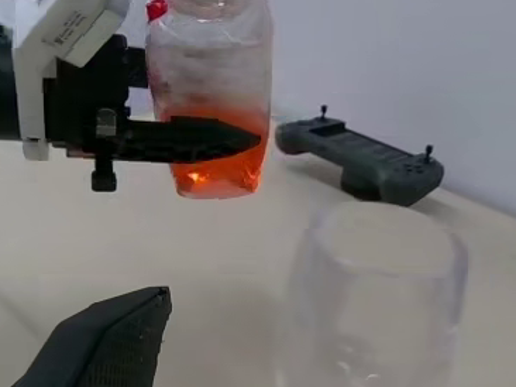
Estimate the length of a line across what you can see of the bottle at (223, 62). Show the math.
True span: about 6.4 cm
Edges: (147, 62), (271, 62)
Span in the image = 271 - 147 = 124 px
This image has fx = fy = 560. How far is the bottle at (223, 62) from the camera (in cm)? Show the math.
Distance from the camera = focal length * true span / span in the image = 560 * 6.4 / 124 = 28.9 cm
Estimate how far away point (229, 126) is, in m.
0.300
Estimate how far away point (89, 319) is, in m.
0.079
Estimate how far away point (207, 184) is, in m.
0.324
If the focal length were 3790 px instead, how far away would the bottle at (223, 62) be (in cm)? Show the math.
Distance from the camera = focal length * true span / span in the image = 3790 * 6.4 / 124 = 195.6 cm
